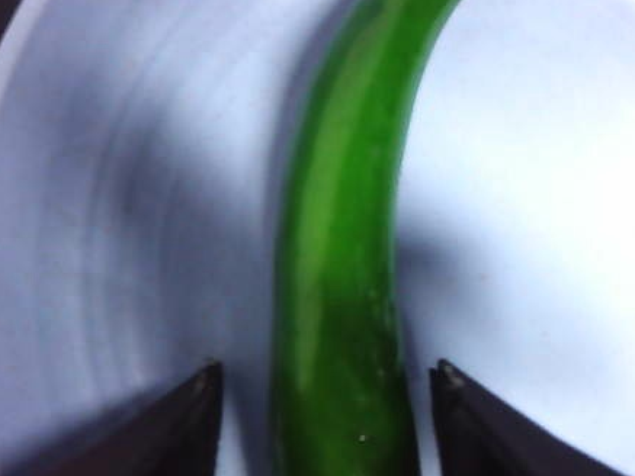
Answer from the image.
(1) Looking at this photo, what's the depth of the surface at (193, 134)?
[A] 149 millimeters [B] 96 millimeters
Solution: A
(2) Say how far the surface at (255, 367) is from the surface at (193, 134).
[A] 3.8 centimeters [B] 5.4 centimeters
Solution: B
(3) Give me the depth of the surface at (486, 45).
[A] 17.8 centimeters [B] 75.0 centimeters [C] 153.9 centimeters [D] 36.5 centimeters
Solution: A
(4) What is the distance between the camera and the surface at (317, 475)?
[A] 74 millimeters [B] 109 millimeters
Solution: B
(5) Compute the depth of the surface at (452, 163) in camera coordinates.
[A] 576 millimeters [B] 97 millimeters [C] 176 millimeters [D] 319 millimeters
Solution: C
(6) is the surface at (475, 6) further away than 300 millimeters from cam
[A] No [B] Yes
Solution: A
